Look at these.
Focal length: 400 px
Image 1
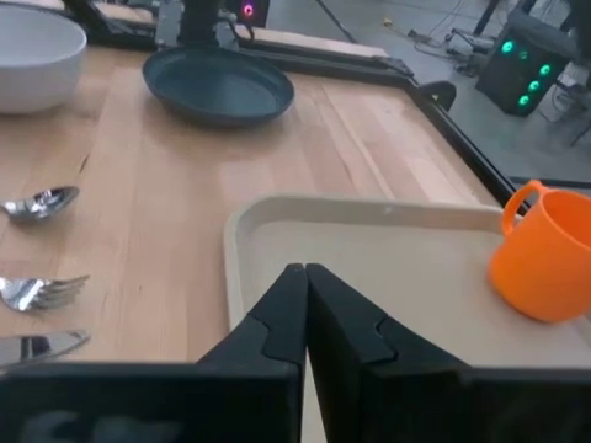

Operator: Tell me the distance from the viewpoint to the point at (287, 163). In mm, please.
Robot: 460 millimeters
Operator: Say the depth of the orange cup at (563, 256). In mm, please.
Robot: 330 millimeters
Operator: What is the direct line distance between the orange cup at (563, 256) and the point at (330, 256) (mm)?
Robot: 183 millimeters
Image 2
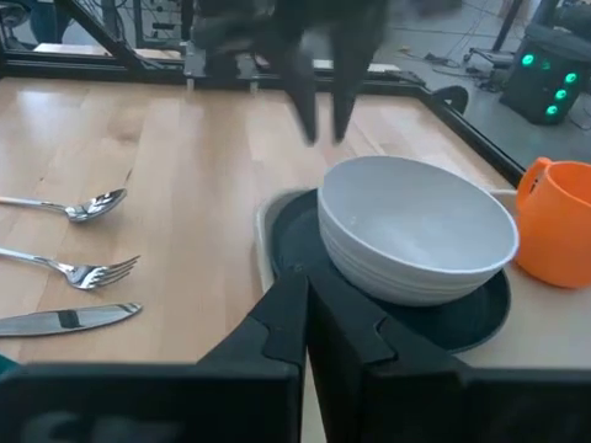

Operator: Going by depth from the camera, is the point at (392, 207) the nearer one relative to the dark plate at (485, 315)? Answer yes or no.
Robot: no
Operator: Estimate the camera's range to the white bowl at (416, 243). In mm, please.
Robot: 373 millimeters
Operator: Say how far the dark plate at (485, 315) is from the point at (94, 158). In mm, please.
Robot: 430 millimeters
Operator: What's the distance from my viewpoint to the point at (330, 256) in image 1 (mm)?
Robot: 367 millimeters
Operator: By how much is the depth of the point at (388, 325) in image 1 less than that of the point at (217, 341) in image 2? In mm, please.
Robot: 211 millimeters
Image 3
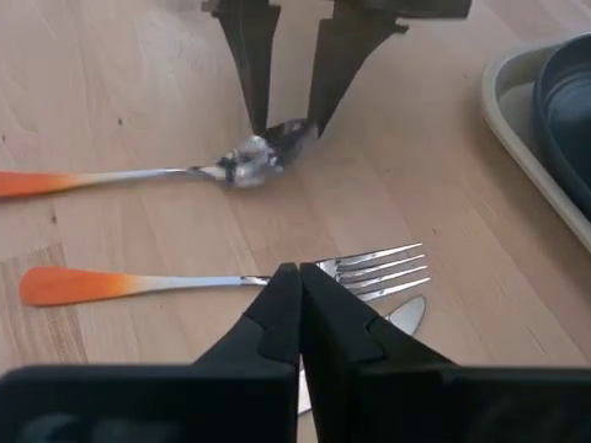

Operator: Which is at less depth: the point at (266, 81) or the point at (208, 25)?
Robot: the point at (266, 81)
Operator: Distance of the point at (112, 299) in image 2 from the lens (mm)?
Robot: 298 millimeters
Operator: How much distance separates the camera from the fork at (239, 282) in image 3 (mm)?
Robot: 210 millimeters
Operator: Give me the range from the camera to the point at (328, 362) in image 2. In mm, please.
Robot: 82 millimeters
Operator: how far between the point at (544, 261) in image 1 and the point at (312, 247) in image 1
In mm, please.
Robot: 191 millimeters
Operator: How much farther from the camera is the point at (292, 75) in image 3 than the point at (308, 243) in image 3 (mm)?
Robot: 58 millimeters
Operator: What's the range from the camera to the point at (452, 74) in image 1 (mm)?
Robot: 3522 millimeters
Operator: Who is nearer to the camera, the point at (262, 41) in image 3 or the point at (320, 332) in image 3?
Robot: the point at (320, 332) in image 3
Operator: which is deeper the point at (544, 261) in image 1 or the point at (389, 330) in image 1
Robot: the point at (544, 261) in image 1
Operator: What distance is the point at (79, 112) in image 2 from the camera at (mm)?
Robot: 537 millimeters
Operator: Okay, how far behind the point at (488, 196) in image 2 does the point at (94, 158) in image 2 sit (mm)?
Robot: 100 millimeters
